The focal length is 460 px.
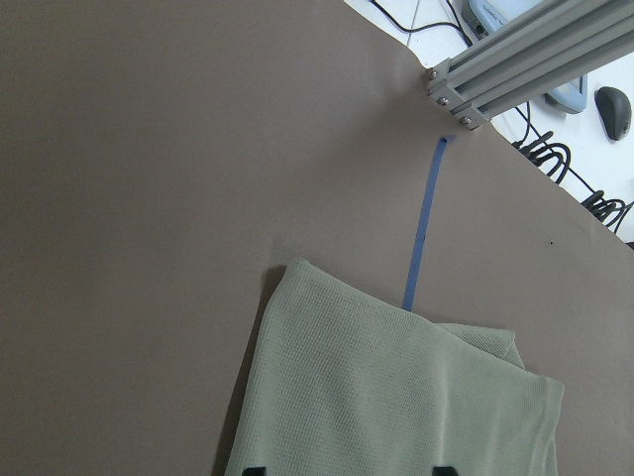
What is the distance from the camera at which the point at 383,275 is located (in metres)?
0.358

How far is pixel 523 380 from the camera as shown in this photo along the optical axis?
0.424 m

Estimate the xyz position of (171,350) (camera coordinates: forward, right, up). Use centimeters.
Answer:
(25.7, -8.1, -6.1)

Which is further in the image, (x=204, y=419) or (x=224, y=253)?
(x=224, y=253)

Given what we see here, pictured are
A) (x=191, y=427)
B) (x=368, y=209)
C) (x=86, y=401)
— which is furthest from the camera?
(x=368, y=209)

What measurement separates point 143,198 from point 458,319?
0.272 m

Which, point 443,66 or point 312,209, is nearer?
point 312,209

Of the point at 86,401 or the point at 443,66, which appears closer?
the point at 86,401

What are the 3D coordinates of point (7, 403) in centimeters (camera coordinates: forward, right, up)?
(21.1, -14.3, -7.5)

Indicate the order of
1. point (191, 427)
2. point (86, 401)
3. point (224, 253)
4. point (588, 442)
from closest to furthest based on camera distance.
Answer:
point (86, 401), point (191, 427), point (224, 253), point (588, 442)

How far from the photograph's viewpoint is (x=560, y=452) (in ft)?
1.438

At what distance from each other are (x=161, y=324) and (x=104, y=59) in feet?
0.516

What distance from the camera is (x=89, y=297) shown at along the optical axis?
23.9cm

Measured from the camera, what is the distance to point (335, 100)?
364 millimetres

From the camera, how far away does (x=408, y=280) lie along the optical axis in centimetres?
37.2

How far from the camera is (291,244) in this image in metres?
0.316

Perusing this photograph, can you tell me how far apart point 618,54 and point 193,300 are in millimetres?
344

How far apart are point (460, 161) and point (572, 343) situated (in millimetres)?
235

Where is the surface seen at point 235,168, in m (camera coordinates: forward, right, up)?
(0.302, -0.054, 0.048)

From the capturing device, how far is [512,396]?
16.17 inches

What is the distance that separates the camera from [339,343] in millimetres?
320

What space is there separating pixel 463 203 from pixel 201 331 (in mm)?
274

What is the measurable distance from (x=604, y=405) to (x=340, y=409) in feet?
1.193
